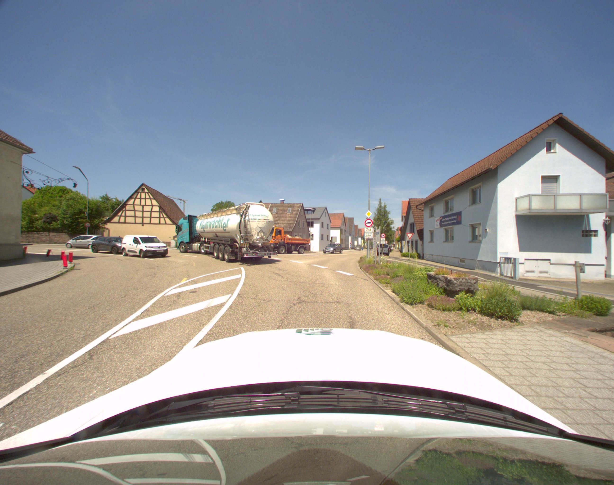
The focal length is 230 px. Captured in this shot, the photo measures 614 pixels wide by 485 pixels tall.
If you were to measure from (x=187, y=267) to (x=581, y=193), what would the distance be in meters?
21.9

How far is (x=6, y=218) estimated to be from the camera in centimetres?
1380

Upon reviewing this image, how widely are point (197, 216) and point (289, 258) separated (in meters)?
12.0

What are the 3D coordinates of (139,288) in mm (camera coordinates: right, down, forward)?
(-5565, 1513, 7451)

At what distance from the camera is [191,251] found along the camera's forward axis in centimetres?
2590

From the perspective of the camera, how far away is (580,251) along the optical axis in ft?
43.2

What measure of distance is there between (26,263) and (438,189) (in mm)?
32902

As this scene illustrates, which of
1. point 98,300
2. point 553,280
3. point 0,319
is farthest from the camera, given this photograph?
point 553,280

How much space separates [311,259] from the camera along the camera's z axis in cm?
1842

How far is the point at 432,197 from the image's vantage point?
21870 mm

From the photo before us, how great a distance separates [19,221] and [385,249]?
36984 millimetres

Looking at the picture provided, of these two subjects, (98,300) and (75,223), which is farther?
(75,223)

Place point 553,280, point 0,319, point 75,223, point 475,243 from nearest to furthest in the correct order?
point 0,319
point 553,280
point 475,243
point 75,223

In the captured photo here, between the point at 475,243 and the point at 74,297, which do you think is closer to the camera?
the point at 74,297

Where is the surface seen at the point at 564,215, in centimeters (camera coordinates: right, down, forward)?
(1458, -147, 1324)

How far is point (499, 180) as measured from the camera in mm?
13676

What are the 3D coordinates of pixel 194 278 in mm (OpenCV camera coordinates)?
(-4763, 1492, 9335)

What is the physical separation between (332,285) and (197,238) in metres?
20.7

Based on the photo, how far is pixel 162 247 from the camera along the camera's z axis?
18656mm

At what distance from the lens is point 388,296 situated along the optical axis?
6.22m

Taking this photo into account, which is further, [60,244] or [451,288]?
[60,244]

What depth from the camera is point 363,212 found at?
16317 mm

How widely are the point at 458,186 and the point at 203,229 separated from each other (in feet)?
70.3
